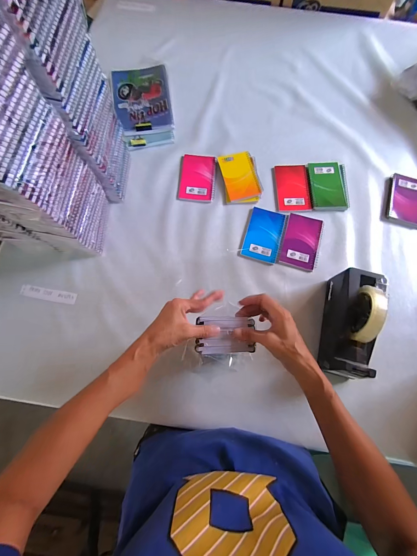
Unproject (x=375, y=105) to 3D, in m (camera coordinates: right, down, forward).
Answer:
(0.487, -0.503, 0.738)

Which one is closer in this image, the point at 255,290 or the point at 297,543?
the point at 297,543

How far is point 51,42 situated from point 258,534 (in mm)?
583

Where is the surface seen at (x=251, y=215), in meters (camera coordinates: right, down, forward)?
(0.105, -0.155, 0.623)

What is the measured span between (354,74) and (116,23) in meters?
0.77

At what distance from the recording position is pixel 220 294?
1.392 feet

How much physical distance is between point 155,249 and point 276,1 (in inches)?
37.85

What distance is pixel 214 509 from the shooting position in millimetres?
257

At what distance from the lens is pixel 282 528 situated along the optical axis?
0.793ft

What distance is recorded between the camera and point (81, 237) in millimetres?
493

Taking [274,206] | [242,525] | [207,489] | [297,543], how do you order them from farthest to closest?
[274,206]
[207,489]
[242,525]
[297,543]

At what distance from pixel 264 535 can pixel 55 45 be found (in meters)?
0.59

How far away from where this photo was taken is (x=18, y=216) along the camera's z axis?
15.65 inches

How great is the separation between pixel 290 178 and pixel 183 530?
2.245ft

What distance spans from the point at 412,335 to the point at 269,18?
1035mm

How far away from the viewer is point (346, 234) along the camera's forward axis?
620mm

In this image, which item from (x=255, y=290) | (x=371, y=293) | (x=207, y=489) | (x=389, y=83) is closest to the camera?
(x=207, y=489)

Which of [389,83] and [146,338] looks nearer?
[146,338]

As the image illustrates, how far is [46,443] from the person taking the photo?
11.58 inches

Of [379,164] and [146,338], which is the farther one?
[379,164]

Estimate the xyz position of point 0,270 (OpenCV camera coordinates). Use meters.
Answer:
(-0.461, -0.018, 0.562)

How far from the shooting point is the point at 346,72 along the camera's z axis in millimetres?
766

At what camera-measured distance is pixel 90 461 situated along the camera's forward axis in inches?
43.92
